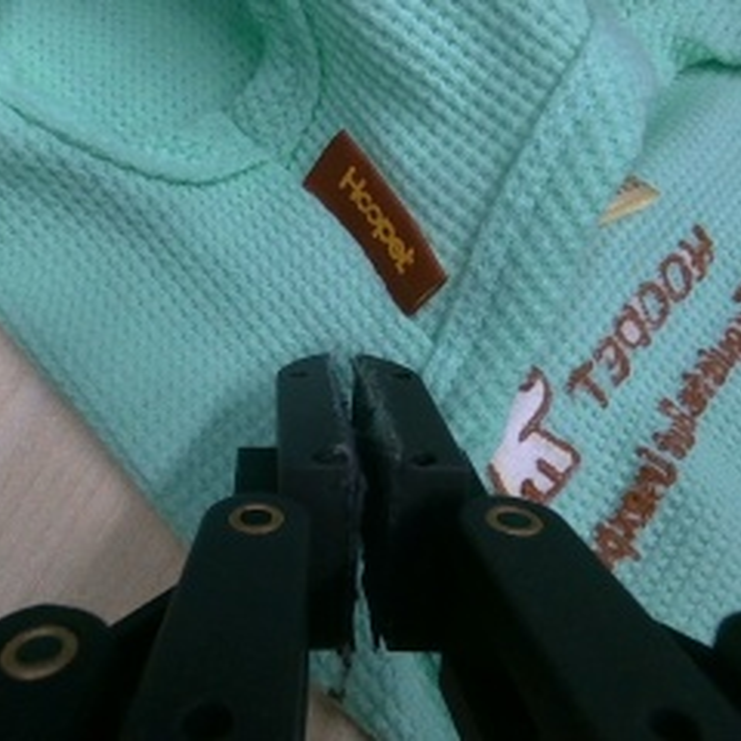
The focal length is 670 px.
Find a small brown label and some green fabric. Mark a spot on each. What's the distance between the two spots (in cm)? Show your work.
Small brown label: pixel (344, 180), depth ≈ 10.2 cm
Green fabric: pixel (91, 137), depth ≈ 10.0 cm
Offset across the image ≈ 3.8 cm
Depth offset = 10.2 - 10.0 = 0.2 cm
Straight-line distance = sqrt(offset across the image^2 + depth offset^2) = sqrt(3.8^2 + 0.2^2) = 3.8 cm
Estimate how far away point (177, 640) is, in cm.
5.3
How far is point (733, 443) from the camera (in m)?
0.11
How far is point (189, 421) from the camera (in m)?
0.09
